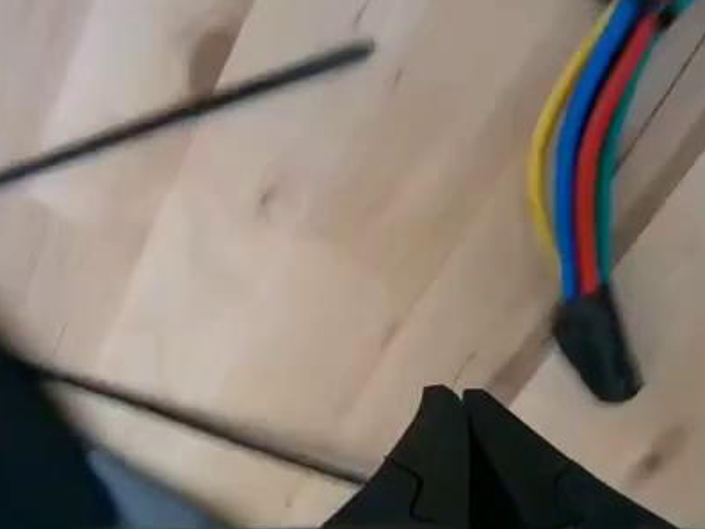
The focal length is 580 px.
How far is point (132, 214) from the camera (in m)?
0.188
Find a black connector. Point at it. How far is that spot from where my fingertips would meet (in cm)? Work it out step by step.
Where the fingertips would meet: at (467, 422), depth ≈ 11.0 cm
Black connector: at (590, 325), depth ≈ 17.1 cm
Forward = object depth − fingertip depth = 17.1 − 11.0 = 6.1 cm
Right of the fingertips ≈ 4.2 cm
Down from the fingertips ≈ -1.8 cm
Distance = √(forward² + right² + down²) = √(6.1² + 4.2² + (-1.8)²) = 7.6 cm
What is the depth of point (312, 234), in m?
0.182
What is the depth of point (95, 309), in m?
0.199
